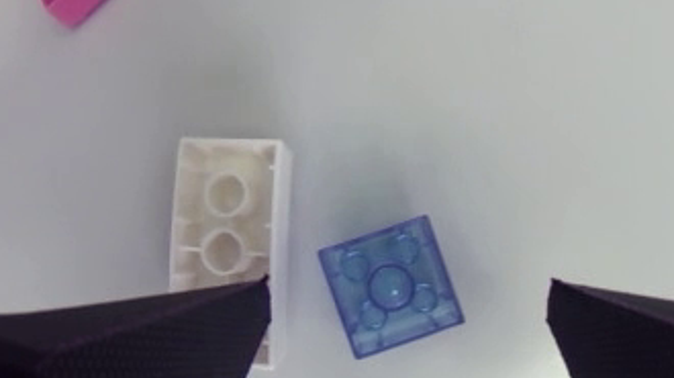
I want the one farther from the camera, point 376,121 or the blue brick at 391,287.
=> Farther: point 376,121
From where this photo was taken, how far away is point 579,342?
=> Somewhere near 87 mm.
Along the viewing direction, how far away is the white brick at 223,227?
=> 127 mm or so.
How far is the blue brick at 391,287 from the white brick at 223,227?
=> Looks like 49 mm.
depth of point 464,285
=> It's about 140 mm away.
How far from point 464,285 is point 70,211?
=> roughly 144 mm
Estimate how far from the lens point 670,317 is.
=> I'd say 57 mm.
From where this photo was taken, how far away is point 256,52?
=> Point 256,52 sits about 157 mm away.
